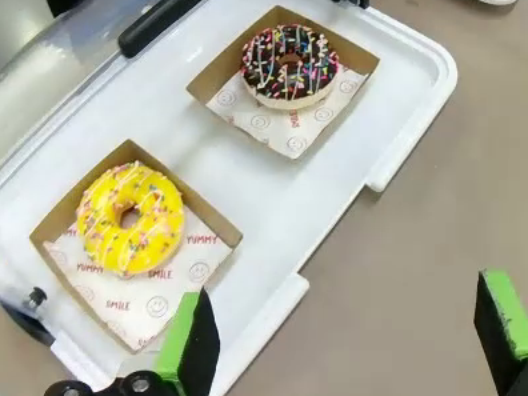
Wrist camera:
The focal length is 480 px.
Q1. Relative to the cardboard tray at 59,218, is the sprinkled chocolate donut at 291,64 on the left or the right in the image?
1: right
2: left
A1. 1: right

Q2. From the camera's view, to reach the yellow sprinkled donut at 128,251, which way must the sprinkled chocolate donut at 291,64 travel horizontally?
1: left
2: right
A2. 1: left

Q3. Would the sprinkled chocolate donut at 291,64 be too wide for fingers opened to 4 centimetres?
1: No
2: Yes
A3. 2: Yes

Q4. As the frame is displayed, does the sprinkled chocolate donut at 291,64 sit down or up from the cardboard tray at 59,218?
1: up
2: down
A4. 1: up

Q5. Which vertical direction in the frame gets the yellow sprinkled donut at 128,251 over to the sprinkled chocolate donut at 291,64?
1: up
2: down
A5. 1: up

